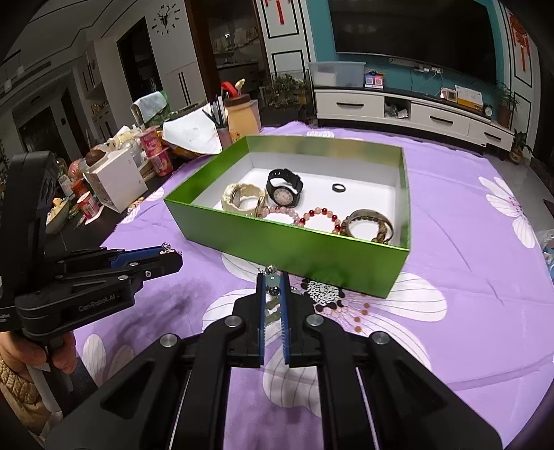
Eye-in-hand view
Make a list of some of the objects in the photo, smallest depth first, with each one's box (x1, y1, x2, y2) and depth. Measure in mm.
- green box: [165, 136, 410, 298], 162 mm
- brown bangle: [339, 209, 394, 244], 244 mm
- beige wristwatch: [221, 183, 266, 217], 293 mm
- black wristwatch: [266, 169, 303, 207], 295 mm
- white box: [83, 151, 147, 213], 372 mm
- clear plastic bin: [309, 61, 365, 87], 1394 mm
- white box: [312, 72, 337, 87], 1459 mm

